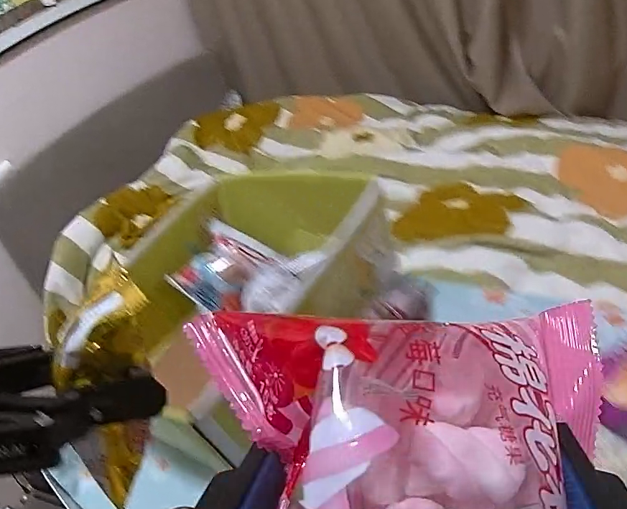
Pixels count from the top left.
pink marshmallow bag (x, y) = <427, 474>
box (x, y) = <284, 230>
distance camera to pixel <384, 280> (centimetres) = 47
